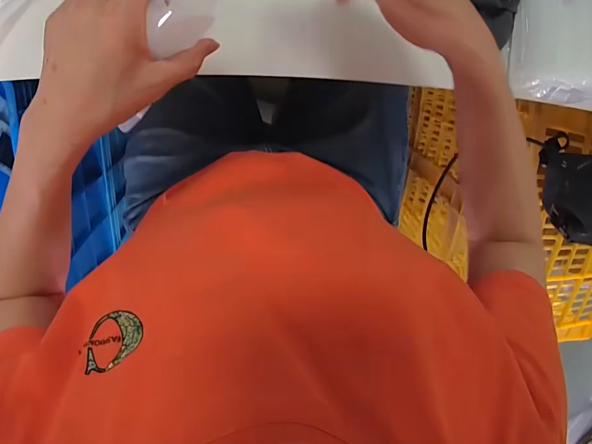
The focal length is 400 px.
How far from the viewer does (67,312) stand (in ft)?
0.782

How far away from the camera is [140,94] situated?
9.08 inches

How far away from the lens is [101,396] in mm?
186

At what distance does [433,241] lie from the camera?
2.679ft

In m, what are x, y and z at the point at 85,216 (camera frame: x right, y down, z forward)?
(-0.406, -0.003, 0.704)

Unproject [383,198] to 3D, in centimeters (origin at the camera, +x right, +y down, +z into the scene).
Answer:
(11.8, -2.8, 53.1)

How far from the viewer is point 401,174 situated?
55.7 centimetres

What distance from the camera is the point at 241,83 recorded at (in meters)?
0.544

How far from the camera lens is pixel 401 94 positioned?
0.524 metres

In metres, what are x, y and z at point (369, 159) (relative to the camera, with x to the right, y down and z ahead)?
(0.095, -0.076, 0.499)

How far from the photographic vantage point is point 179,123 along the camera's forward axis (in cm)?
50.8

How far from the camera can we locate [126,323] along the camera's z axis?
0.729 feet
